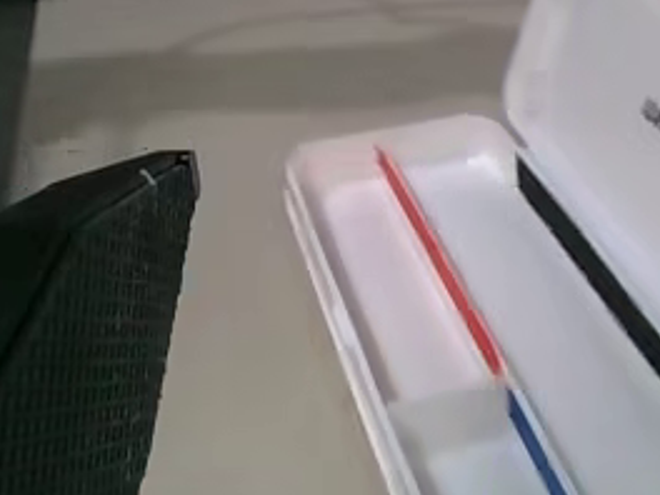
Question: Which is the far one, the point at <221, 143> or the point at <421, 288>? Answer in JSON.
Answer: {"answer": "point at <221, 143>"}

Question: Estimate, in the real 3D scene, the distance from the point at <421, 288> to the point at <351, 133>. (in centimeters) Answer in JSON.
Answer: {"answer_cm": 10}

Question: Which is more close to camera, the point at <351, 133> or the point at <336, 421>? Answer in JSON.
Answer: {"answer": "point at <336, 421>"}

